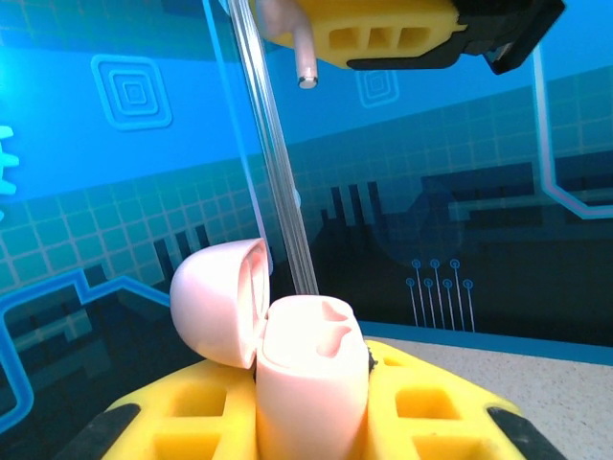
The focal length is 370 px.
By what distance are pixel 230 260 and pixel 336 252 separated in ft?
2.49

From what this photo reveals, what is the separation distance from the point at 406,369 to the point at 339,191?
2.335 feet

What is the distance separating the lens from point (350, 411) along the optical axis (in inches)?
2.43

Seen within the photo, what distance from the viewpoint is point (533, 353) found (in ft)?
1.93

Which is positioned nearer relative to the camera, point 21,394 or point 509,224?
point 21,394

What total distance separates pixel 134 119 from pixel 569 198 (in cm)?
68.1

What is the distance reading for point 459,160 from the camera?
2.037 ft

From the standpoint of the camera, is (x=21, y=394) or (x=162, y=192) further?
(x=162, y=192)

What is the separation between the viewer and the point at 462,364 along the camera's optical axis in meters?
0.59

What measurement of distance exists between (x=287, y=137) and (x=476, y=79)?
1.269 ft

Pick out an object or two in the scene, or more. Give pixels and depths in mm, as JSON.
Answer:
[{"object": "pale pinkish-beige earbud", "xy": [300, 54], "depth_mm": 106}, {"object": "pale pink charging case", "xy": [311, 369], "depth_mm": 61}]

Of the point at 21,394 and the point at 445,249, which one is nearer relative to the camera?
the point at 21,394

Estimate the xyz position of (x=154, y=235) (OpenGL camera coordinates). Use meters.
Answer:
(-0.250, -0.010, -0.613)

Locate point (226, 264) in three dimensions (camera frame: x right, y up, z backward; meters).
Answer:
(-0.015, -0.007, -0.070)

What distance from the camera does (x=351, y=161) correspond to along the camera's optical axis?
2.424 ft

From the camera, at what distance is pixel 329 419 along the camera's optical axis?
61 mm

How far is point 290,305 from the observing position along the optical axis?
8.4 cm

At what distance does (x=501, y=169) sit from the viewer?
587 mm
